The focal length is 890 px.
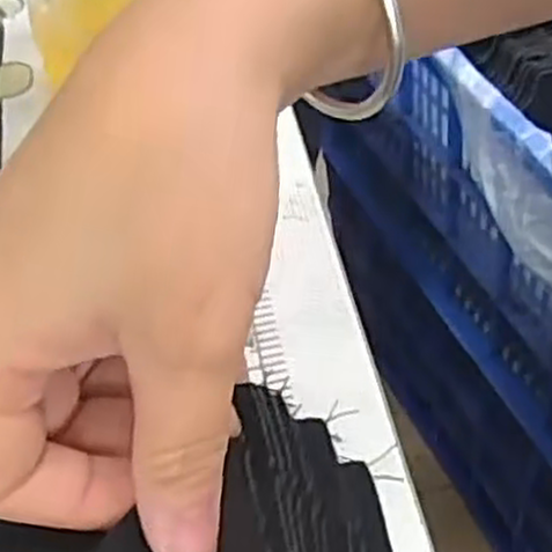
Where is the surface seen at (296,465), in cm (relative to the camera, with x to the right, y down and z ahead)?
(0.6, 4.8, 23.4)

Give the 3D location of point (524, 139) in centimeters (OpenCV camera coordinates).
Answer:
(16.6, -9.2, 58.3)

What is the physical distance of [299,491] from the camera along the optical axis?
0.755ft

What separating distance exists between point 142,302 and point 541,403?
660 millimetres

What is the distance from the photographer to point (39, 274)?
0.165m

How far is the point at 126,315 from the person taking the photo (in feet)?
0.559

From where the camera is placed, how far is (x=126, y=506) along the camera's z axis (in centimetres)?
20.0

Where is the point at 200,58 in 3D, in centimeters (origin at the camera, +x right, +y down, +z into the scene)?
(-1.4, -4.1, 16.4)

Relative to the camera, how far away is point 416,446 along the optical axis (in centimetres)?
107.0

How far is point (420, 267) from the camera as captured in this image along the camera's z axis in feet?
2.828

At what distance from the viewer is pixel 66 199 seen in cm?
16.3

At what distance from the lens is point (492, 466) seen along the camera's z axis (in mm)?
937

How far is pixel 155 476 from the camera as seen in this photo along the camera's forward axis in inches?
7.38
